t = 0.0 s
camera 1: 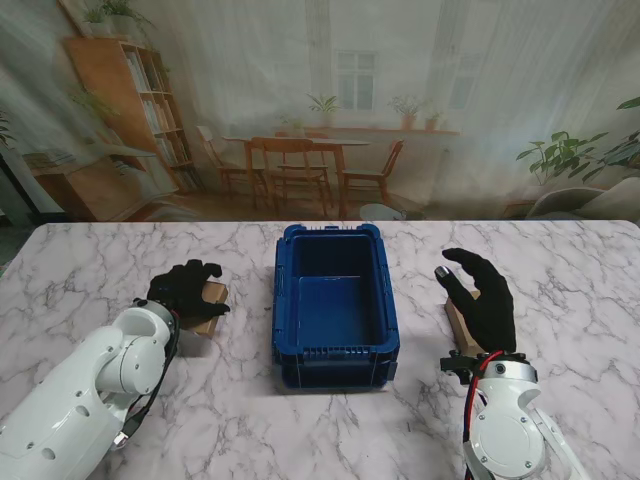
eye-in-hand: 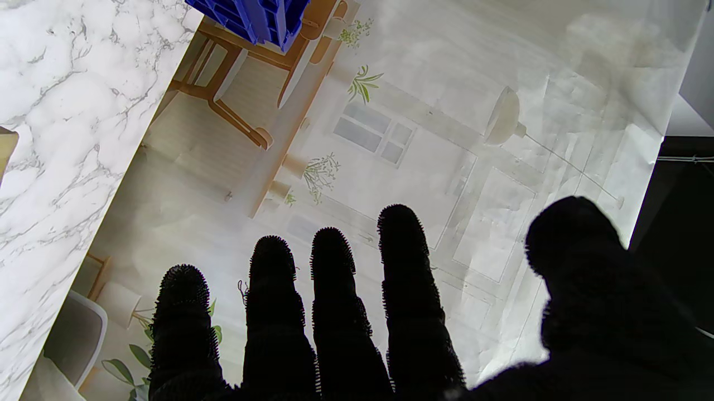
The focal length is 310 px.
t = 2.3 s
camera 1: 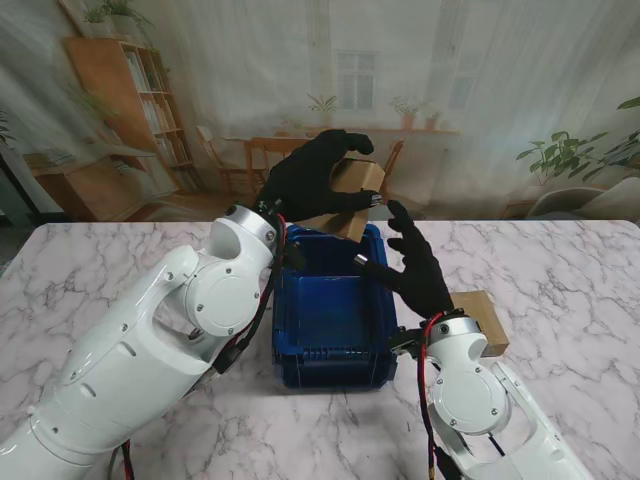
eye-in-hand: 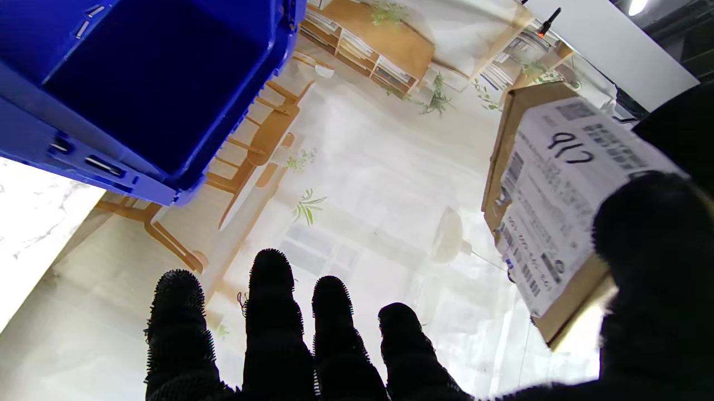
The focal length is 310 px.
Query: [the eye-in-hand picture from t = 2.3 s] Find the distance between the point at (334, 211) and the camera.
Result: about 63.6 cm
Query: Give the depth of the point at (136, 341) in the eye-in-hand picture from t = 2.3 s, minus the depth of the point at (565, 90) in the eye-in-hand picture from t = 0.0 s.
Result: -18.1 cm
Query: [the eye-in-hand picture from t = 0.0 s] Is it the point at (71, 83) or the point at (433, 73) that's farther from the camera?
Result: the point at (433, 73)
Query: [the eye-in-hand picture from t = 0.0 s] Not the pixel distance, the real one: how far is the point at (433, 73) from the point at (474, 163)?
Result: about 20.9 cm
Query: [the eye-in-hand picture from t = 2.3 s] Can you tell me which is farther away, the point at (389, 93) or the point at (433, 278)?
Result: the point at (389, 93)
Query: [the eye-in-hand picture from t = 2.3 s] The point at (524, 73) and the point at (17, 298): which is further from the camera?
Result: the point at (524, 73)
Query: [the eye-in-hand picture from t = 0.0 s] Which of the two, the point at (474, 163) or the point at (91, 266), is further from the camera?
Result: the point at (474, 163)
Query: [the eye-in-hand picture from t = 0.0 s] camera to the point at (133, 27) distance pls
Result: about 30.6 cm
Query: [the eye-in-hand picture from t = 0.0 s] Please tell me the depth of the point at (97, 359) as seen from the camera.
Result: about 53.8 cm
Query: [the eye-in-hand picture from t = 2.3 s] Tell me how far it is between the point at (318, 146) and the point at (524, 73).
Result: about 81.9 cm
